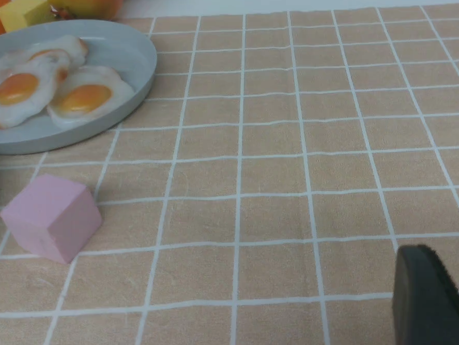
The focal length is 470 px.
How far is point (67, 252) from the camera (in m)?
0.275
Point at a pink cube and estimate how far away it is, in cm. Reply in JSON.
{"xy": [52, 217], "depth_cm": 25.9}
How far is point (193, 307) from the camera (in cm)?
25.6
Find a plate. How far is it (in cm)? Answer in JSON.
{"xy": [123, 50], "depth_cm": 45.2}
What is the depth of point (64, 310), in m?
0.256
